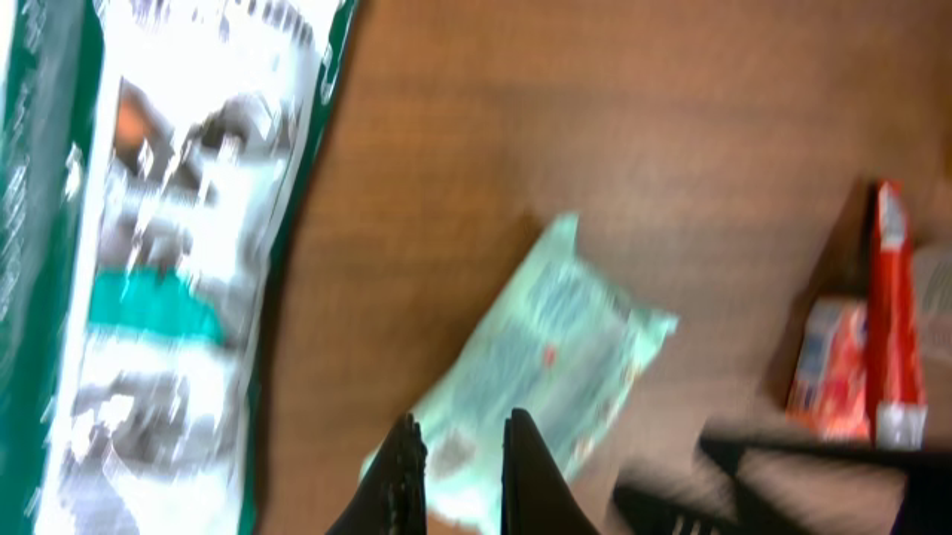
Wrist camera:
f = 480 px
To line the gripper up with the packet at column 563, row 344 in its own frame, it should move 34 millimetres to the right and 36 millimetres down.
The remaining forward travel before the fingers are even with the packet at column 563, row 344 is 84 millimetres.
